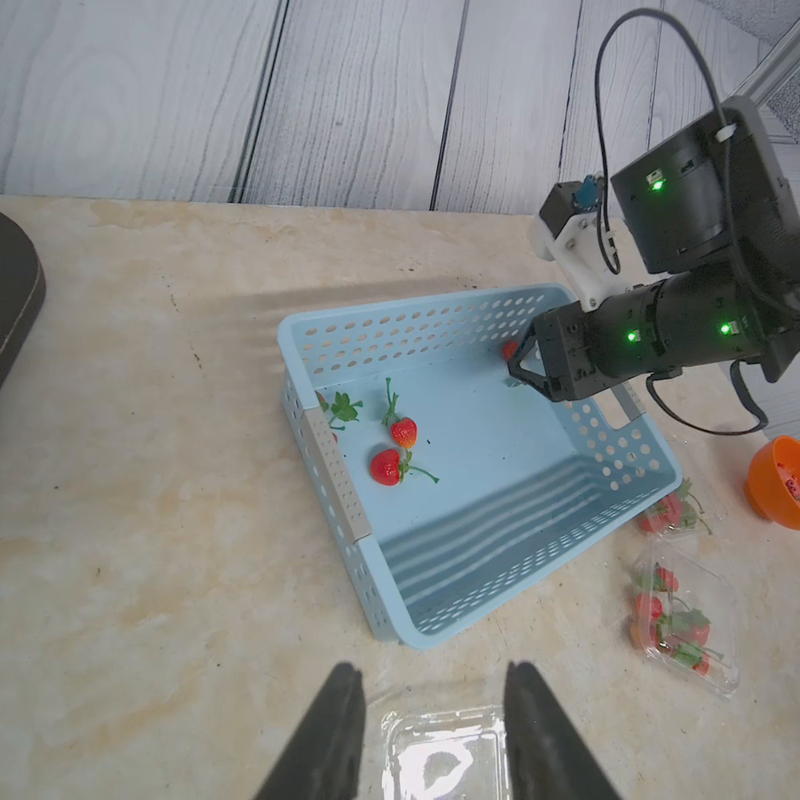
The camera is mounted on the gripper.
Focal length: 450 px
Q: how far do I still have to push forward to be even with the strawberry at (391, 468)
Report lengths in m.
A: About 0.23 m
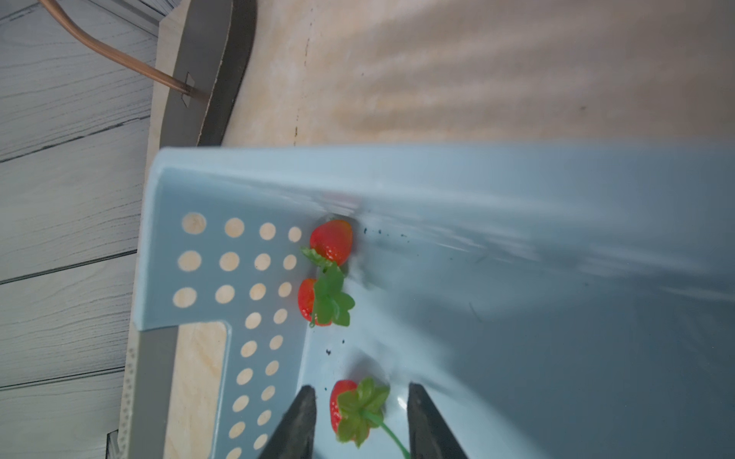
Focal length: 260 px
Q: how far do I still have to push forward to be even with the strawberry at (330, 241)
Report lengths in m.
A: About 0.05 m
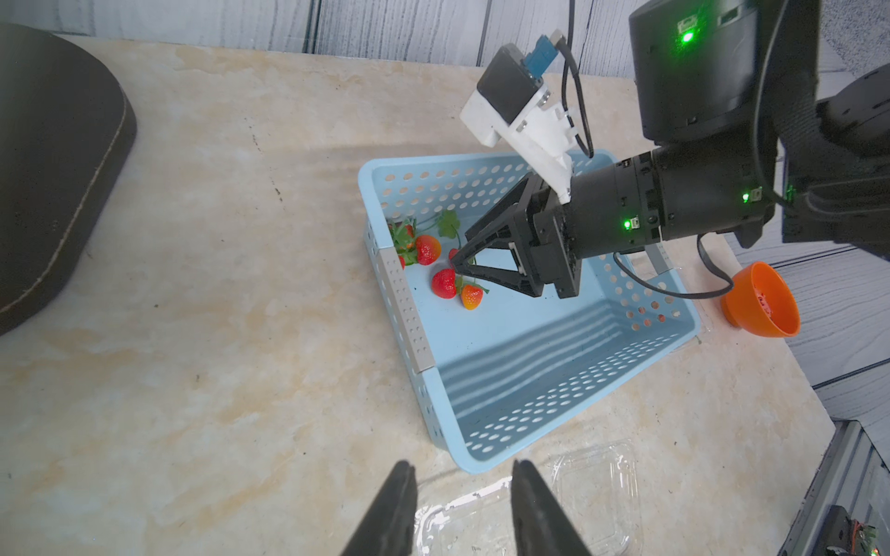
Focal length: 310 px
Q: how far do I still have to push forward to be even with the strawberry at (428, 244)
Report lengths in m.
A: About 0.21 m
